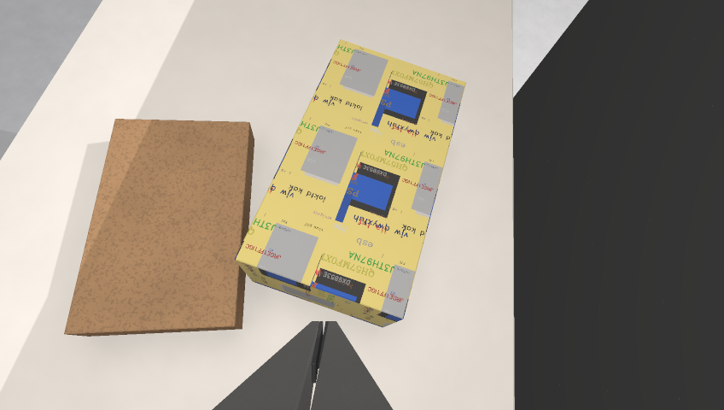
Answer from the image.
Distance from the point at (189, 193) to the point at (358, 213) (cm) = 17.5
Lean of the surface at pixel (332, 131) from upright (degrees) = 90
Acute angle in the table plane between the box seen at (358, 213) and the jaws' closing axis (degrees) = 72
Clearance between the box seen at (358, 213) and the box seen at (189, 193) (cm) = 0.7
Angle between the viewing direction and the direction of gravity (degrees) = 23
